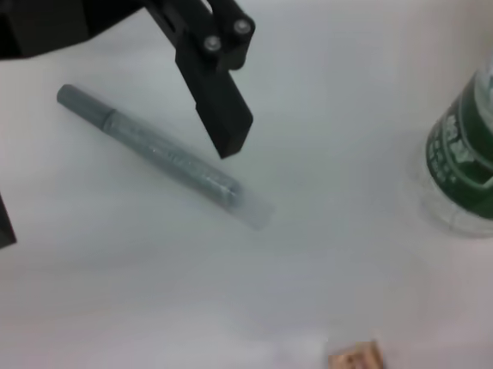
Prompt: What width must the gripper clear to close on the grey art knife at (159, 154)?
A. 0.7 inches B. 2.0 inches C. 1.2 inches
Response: A

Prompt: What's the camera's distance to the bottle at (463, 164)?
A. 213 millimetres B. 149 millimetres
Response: A

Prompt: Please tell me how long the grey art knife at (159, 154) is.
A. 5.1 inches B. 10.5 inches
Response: A

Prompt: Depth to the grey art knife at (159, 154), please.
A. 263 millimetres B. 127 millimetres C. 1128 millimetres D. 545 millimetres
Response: A

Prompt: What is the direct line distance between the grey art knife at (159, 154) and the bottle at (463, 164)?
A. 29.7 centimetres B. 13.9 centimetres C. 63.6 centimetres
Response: B

